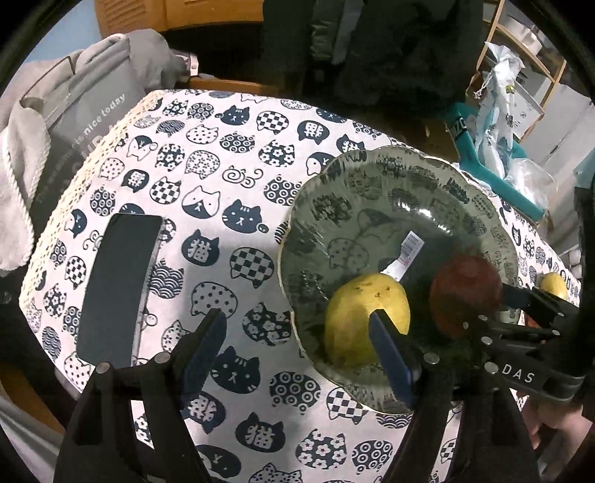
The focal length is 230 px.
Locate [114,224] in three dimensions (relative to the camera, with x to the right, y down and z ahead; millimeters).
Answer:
(-193, -27, 186)

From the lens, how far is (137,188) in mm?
210

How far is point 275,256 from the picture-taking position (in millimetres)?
209

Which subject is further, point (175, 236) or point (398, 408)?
point (175, 236)

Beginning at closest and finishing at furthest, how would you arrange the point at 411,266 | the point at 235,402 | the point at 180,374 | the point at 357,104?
the point at 180,374 < the point at 235,402 < the point at 411,266 < the point at 357,104

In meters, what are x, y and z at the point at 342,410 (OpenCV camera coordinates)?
(0.039, 0.133, 0.154)

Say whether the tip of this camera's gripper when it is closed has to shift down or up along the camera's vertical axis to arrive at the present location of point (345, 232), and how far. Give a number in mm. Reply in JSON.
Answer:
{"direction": "up", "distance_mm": 53}

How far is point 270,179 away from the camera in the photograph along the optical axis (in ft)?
0.769

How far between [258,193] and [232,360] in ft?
0.531

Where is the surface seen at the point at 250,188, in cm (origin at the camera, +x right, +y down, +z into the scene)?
(-4.8, -6.5, 23.0)

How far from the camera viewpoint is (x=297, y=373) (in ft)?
0.547

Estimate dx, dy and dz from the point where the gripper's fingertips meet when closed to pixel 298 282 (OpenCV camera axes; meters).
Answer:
(0.003, -0.007, 0.067)

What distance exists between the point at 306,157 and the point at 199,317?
19.9cm

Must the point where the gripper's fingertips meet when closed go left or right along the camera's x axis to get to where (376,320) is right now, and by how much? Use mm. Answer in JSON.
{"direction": "right", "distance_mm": 40}

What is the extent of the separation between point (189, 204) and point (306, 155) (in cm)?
14.0

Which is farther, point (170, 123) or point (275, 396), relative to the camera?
point (170, 123)

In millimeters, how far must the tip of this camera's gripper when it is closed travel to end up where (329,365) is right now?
48

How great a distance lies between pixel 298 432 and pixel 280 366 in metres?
0.060

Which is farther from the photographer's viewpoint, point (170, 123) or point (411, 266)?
point (170, 123)

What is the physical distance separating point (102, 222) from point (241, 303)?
7.39 inches

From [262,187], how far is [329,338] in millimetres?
165

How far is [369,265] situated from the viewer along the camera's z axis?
8.30 inches

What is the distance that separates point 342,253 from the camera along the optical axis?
21.5 cm

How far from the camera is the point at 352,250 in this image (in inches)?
8.53

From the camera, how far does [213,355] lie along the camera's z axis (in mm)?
89

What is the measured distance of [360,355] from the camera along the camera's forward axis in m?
0.129

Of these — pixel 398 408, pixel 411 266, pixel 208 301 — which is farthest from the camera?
pixel 411 266
